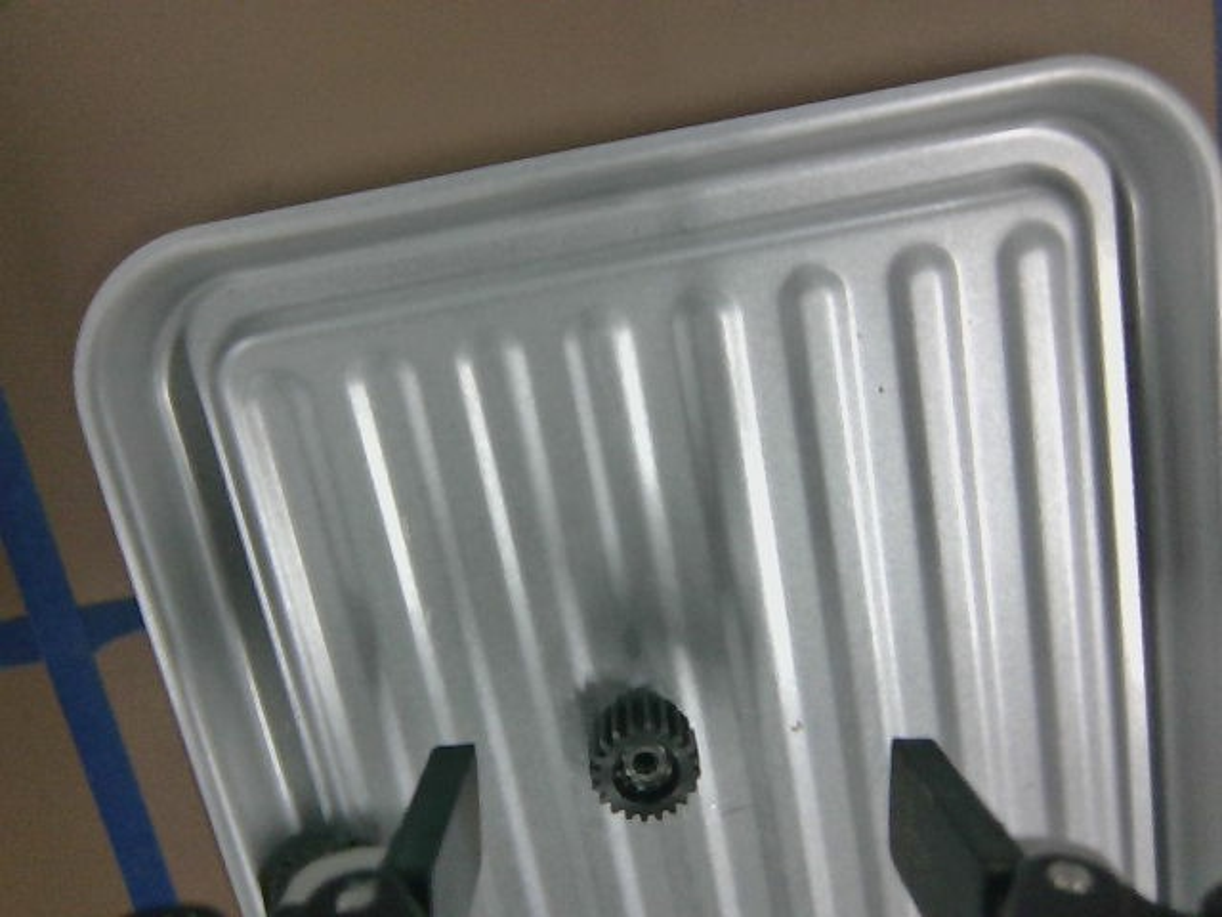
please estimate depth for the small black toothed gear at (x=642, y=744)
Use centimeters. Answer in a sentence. The small black toothed gear at (x=642, y=744) lies at roughly 17 cm from the camera.
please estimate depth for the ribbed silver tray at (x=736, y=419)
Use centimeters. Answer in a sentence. The ribbed silver tray at (x=736, y=419) lies at roughly 17 cm from the camera.
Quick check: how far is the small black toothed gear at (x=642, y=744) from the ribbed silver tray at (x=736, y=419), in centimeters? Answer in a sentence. distance from the small black toothed gear at (x=642, y=744) to the ribbed silver tray at (x=736, y=419) is roughly 6 cm
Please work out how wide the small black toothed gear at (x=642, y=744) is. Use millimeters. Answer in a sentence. A grasp on the small black toothed gear at (x=642, y=744) requires a jaw opening of about 23 mm.
